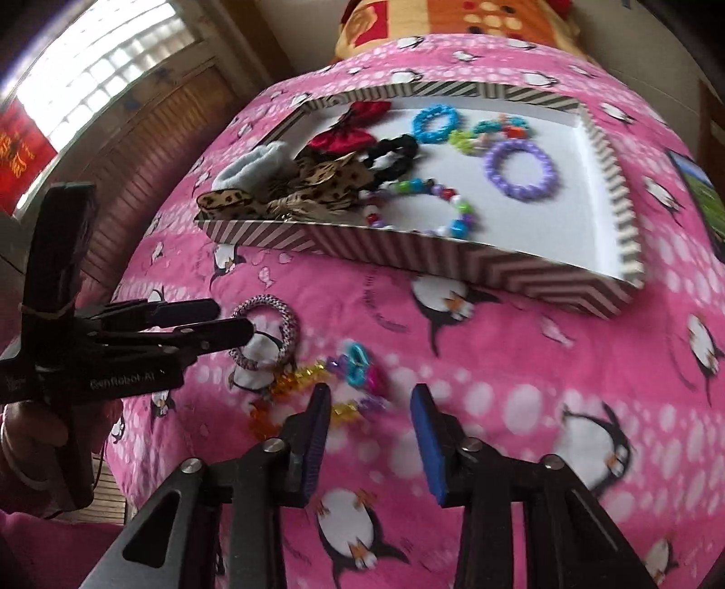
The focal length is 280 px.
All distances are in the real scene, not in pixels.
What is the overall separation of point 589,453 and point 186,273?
351 millimetres

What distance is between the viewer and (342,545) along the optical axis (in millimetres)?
107

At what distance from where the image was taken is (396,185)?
0.185 metres

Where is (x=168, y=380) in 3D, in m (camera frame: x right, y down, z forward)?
(-0.093, 0.028, 0.107)

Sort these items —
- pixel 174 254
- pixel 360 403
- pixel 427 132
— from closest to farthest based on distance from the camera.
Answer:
pixel 360 403 < pixel 427 132 < pixel 174 254

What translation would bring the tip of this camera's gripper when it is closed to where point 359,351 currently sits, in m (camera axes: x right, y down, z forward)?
(-0.004, -0.021, 0.018)

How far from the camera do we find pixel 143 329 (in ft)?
0.536

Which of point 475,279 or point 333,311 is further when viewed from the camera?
point 333,311

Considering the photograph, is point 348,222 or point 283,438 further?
point 348,222

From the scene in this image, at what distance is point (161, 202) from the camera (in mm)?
503

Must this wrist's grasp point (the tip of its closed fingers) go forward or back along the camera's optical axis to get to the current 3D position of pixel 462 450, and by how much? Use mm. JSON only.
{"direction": "back", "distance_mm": 55}

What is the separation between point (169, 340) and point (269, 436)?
0.077m

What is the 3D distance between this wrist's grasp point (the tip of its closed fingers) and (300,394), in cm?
4.5

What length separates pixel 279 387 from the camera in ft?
0.515

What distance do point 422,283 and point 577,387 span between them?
102 millimetres

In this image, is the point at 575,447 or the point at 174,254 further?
the point at 174,254

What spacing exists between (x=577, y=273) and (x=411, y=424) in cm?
10.4

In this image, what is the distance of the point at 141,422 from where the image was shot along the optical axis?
18.9 centimetres

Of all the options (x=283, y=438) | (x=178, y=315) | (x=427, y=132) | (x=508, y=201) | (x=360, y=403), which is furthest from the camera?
(x=427, y=132)

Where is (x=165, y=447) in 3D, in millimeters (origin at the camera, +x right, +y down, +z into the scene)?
(-162, 102, 167)

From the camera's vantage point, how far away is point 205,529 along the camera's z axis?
0.049m

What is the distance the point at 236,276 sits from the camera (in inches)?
8.42

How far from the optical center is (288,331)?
170 millimetres

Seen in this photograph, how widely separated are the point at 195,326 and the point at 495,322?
0.539ft

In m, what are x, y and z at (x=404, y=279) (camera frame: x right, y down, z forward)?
(0.023, -0.025, 0.160)

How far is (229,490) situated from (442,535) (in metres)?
0.096

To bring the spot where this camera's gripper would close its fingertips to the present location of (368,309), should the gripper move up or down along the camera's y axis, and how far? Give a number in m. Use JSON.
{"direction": "up", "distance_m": 0.044}
